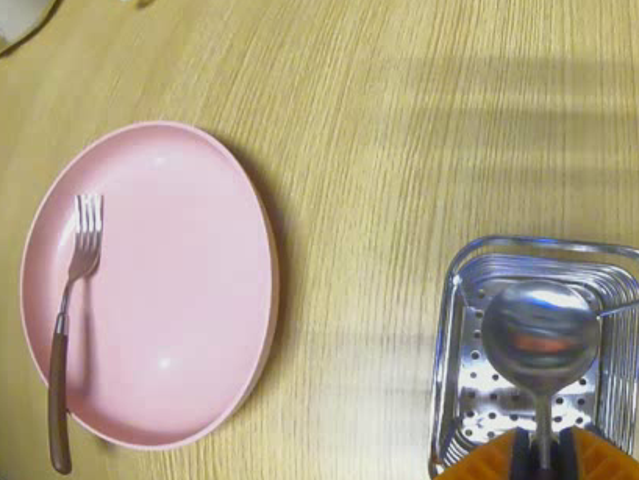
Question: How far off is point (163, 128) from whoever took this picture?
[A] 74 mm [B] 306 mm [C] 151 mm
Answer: [B] 306 mm

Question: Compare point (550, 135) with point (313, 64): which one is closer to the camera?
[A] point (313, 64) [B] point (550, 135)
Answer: [B] point (550, 135)

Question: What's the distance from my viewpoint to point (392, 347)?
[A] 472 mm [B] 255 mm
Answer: [B] 255 mm

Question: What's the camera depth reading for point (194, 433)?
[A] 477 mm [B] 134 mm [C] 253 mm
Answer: [C] 253 mm

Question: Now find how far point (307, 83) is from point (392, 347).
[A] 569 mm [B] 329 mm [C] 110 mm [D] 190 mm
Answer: [D] 190 mm

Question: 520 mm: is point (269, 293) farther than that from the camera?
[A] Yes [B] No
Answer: [B] No

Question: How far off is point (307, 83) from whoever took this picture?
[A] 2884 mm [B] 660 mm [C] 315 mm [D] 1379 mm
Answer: [C] 315 mm

